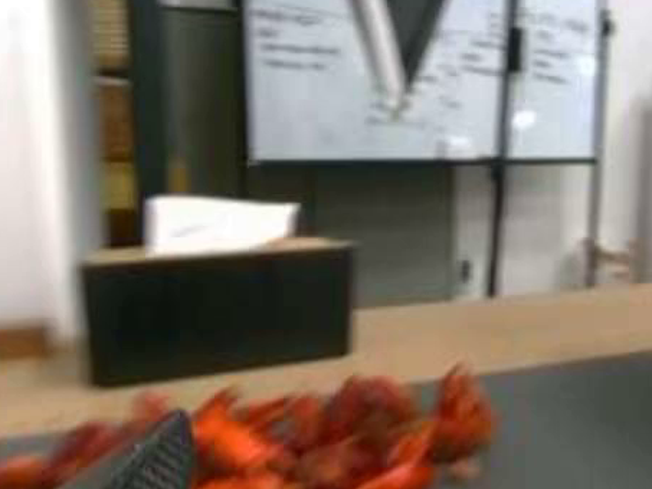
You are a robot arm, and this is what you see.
viewer distance to the red crawfish at x=307, y=448: 0.43 m
3D dist the red crawfish at x=307, y=448 to the spot at x=536, y=199: 2.71 m
distance camera to the spot at x=36, y=141: 0.73 m
less depth (the spot at x=13, y=429 vs the spot at x=216, y=38): the spot at x=13, y=429
the spot at x=363, y=475 depth: 0.40 m
